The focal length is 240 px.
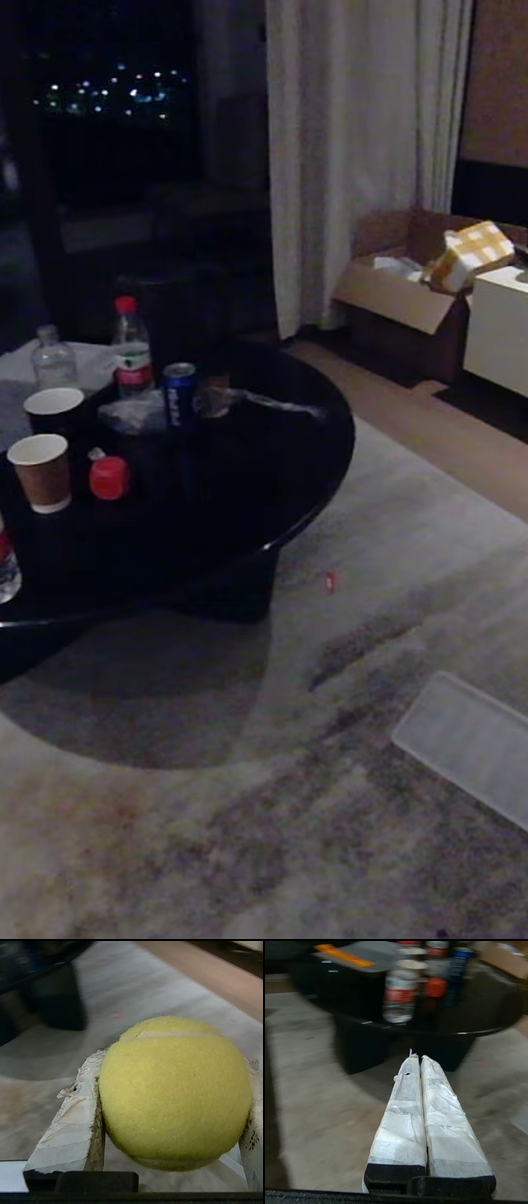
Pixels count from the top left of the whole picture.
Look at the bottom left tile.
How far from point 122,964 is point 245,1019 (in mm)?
951

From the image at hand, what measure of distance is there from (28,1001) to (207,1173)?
1261 mm

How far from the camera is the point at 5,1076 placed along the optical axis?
3.532ft

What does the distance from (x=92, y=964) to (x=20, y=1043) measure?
2.700ft

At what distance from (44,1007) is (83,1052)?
11.42 inches

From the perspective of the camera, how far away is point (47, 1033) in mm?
1235

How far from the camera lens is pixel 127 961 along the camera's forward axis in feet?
5.42

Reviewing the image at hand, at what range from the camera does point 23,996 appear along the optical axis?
1355 millimetres

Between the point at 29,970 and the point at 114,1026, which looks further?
the point at 114,1026

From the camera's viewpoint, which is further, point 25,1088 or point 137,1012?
point 137,1012

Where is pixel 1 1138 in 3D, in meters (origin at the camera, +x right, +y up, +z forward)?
(-0.468, -0.238, 0.873)

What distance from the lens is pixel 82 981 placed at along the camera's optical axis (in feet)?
5.08

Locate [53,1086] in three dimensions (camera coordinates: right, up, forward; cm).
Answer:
(-32.2, -5.8, 99.2)

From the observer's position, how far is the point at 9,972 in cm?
74.1

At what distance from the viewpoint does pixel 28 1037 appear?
1.23 metres

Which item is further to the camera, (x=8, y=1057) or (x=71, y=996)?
(x=8, y=1057)

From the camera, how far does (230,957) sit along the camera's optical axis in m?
1.52
